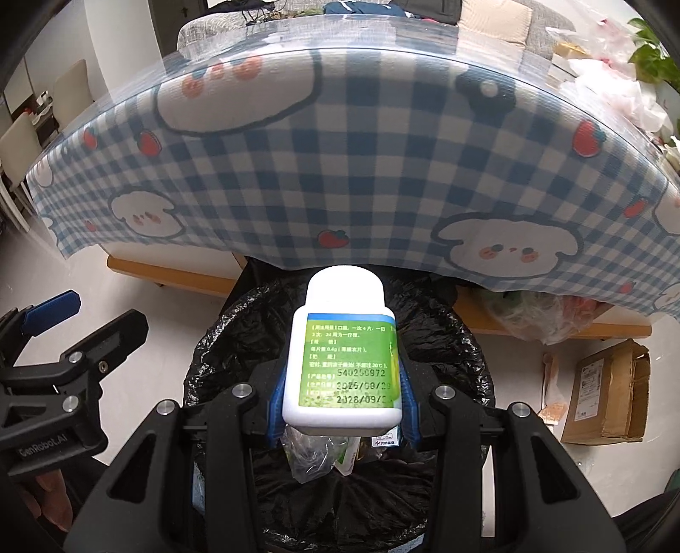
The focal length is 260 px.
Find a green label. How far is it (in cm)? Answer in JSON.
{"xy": [350, 361], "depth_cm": 8.4}
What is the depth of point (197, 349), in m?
0.216
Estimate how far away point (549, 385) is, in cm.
39.4
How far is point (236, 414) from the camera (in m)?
0.064
